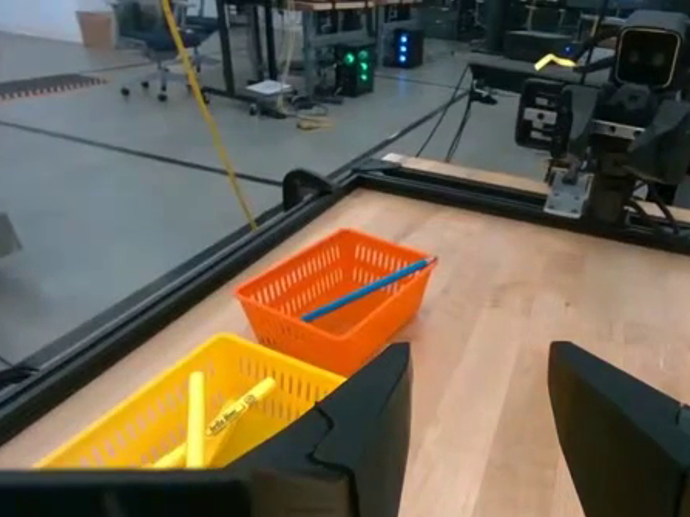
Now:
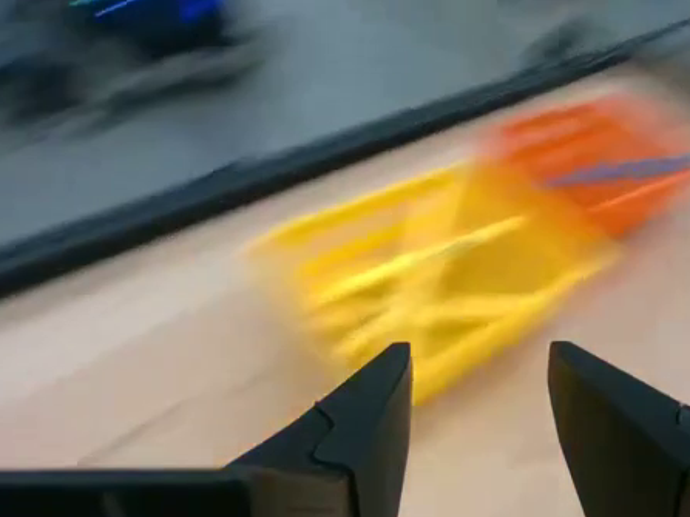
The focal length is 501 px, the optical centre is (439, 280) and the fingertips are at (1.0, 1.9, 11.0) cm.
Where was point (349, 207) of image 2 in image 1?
[111, 416]
